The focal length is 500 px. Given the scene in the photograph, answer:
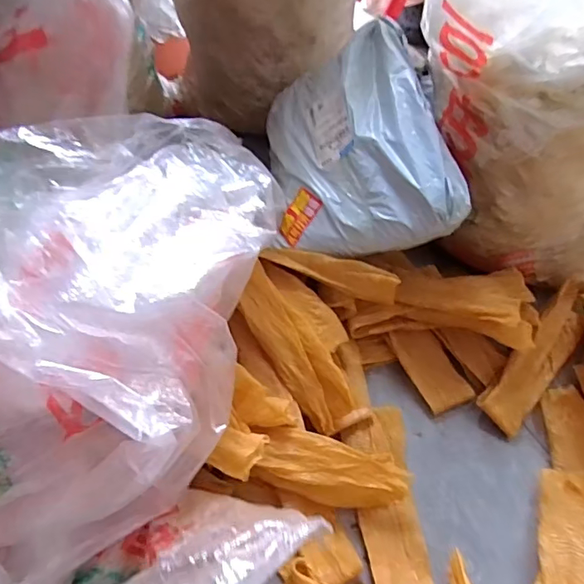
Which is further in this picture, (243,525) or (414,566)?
(414,566)

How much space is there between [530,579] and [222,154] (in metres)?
0.712

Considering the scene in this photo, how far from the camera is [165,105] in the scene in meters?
1.019

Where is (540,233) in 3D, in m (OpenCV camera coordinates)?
(0.390, -0.092, 0.786)

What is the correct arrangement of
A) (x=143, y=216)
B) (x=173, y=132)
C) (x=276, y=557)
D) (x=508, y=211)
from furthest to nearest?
(x=508, y=211) > (x=173, y=132) > (x=143, y=216) > (x=276, y=557)

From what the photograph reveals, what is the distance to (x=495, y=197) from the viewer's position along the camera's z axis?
75.5cm

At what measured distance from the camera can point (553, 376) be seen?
2.657ft

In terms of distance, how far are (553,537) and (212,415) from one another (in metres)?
0.472

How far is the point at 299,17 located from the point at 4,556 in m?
0.874

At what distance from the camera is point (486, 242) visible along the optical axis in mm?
803

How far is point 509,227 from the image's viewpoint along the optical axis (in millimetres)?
776

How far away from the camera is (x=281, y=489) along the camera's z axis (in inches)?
26.60

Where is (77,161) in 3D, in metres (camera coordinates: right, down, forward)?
(-0.239, -0.145, 0.557)

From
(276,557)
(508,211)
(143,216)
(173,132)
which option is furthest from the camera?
(508,211)

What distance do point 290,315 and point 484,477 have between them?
0.364 m

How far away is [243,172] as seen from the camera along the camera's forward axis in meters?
0.716

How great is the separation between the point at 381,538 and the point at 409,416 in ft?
0.574

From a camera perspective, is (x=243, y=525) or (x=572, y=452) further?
(x=572, y=452)

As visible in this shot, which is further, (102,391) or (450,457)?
(450,457)

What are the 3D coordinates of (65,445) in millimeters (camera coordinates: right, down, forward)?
(-258, 175, 569)

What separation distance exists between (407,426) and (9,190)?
0.621 meters

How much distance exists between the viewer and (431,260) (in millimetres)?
874

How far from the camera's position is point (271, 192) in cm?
71.0
